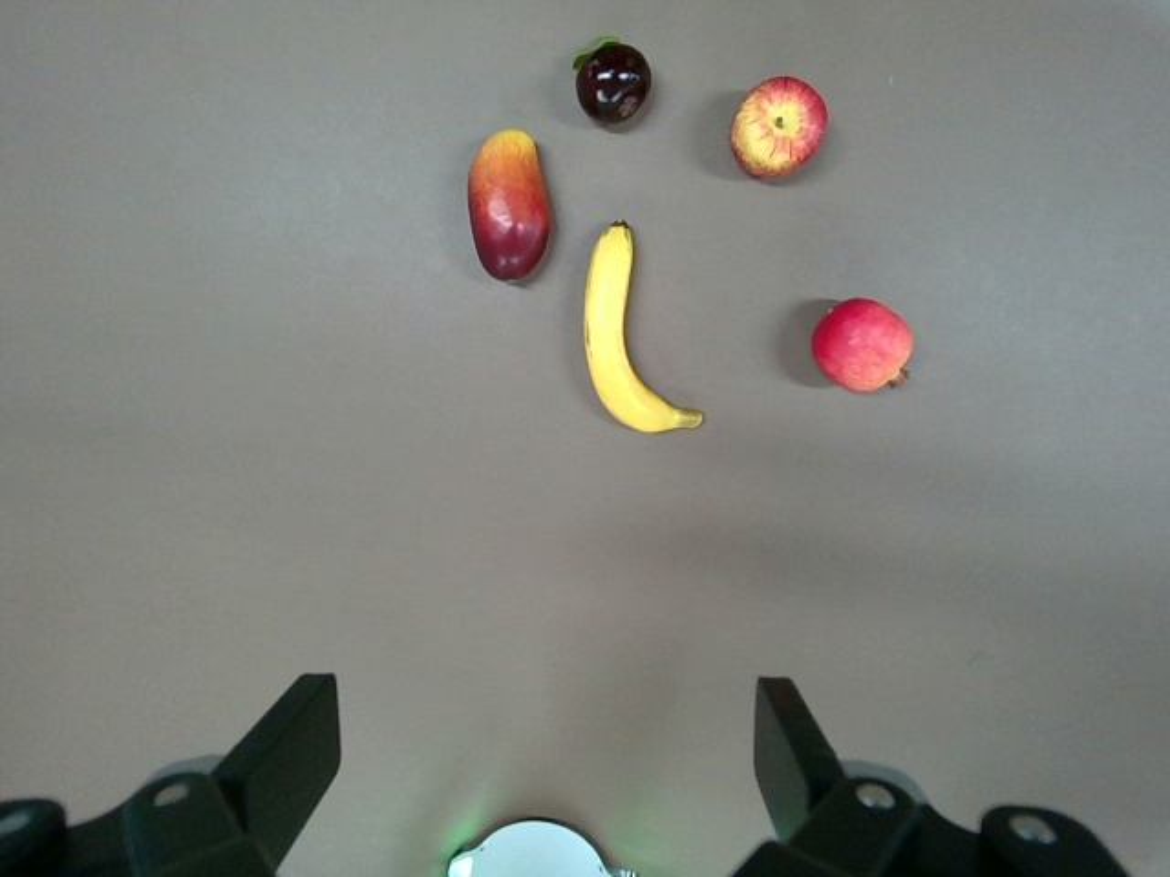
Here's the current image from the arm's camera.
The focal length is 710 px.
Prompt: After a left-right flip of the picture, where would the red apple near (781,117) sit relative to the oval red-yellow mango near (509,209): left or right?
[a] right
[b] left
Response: [b]

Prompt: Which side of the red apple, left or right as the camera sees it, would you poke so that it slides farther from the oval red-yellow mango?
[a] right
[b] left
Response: [b]

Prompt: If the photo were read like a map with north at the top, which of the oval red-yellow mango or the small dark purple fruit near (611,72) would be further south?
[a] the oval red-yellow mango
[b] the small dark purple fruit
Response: [a]

